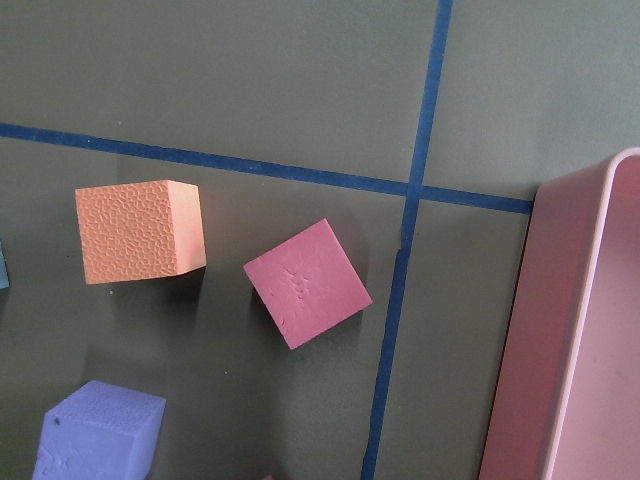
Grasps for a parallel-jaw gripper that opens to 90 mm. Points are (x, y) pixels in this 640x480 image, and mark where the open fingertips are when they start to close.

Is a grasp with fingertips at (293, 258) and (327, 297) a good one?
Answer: No

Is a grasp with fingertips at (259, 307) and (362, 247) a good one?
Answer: Yes

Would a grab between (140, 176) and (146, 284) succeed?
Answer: Yes

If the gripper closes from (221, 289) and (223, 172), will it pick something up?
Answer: No

